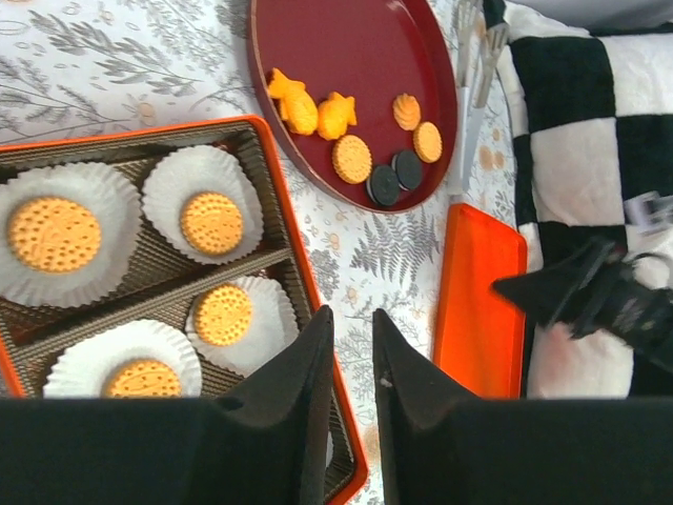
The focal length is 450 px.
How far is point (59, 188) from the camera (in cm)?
28.5
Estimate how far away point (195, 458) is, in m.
0.03
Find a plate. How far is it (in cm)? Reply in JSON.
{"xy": [363, 47], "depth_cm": 49.9}
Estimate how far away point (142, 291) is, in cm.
30.9
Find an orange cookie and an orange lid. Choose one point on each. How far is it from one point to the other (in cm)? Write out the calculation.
Orange cookie: at (53, 226), depth: about 27.4 cm
Orange lid: at (481, 328), depth: about 63.6 cm
Difference across the image: about 37.7 cm
Depth difference = 63.6 - 27.4 = 36.2 cm
Total distance = sqrt(difference across the image^2 + depth difference^2) = sqrt(37.7^2 + 36.2^2) = 52.3 cm
